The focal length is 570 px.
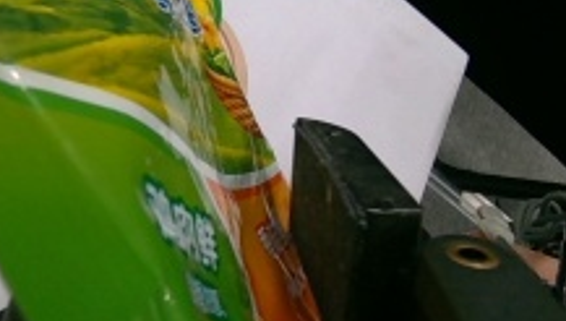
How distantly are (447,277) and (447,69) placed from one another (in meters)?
0.427

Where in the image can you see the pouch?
(121, 238)

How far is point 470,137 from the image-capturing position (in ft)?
5.509

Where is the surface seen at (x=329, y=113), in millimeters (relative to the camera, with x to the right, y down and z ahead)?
(29, -31, 386)

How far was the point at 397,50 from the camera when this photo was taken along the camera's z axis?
456 millimetres

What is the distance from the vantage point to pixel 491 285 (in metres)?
0.075

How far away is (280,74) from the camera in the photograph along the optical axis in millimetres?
376

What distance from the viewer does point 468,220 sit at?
4.893ft

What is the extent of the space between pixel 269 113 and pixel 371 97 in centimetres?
9.2

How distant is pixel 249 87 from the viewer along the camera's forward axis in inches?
14.06

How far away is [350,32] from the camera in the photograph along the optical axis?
1.429 feet

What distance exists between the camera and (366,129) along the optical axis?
0.399 meters

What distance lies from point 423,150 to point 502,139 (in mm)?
1391

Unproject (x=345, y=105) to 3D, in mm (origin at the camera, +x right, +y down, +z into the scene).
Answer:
(40, -37, 398)
